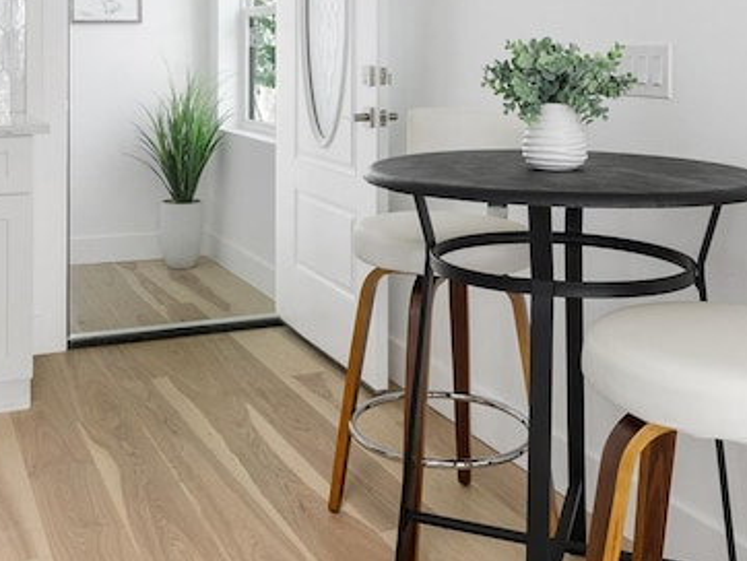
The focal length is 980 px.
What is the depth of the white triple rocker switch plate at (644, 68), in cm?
223.6
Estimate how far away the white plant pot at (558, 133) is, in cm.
184.0
